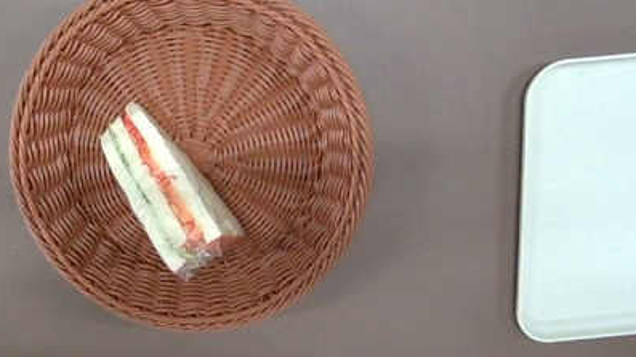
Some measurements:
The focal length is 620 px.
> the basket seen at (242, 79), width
about 28.9 cm
